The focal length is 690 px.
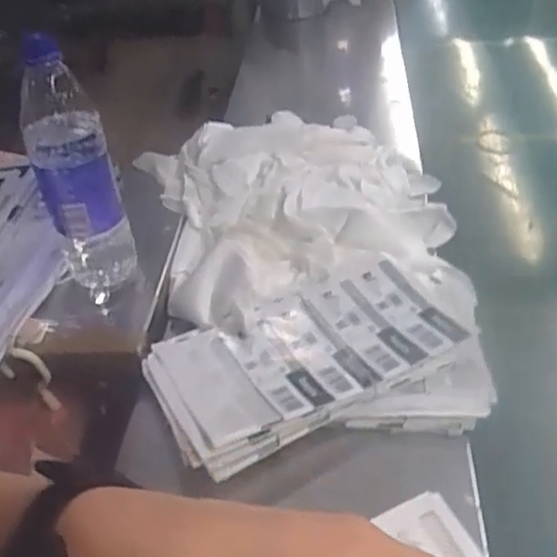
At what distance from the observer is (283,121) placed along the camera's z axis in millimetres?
878

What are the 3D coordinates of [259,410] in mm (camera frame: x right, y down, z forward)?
(-14, 98, 521)

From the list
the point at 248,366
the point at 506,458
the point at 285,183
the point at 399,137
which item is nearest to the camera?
the point at 506,458

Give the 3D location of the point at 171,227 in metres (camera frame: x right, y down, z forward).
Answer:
(-0.113, -0.054, 0.742)

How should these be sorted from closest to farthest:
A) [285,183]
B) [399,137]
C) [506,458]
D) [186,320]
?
[506,458]
[186,320]
[285,183]
[399,137]

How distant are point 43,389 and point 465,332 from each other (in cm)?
36.6

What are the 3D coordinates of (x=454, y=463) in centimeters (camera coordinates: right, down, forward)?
(13.1, 13.7, 50.8)

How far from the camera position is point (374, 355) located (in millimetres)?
562

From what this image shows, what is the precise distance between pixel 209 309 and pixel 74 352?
4.74 inches

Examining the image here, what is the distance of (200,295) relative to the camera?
645mm

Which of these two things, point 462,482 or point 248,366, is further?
point 248,366

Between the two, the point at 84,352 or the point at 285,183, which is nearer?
the point at 84,352

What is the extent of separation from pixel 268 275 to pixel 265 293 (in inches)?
1.01

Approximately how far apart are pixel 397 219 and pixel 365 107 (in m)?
0.654

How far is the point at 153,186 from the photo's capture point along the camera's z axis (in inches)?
31.55

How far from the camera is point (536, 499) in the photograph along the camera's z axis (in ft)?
1.593

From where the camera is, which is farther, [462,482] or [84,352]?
[84,352]

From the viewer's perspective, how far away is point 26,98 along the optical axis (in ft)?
1.877

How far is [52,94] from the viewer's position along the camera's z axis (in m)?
0.571

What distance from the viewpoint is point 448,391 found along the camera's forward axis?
1.763 ft

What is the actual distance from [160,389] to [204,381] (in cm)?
3.5

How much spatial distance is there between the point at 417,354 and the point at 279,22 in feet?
3.125

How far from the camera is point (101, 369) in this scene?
605 mm
